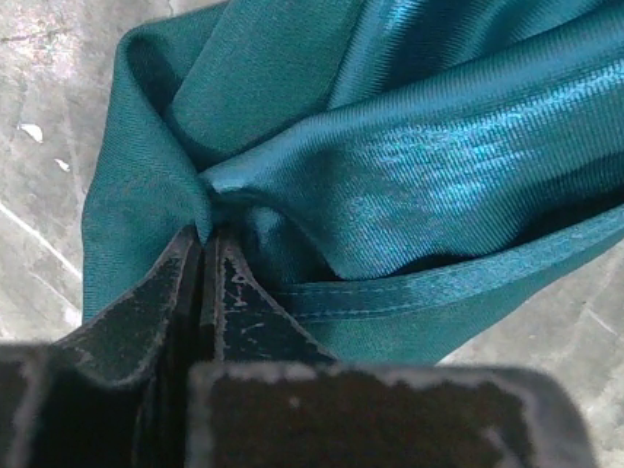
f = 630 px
How far left or right should I steer the arm to line up with the cloth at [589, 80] (centimetres)? Number only. Use signs: + is right.
=> +5.8
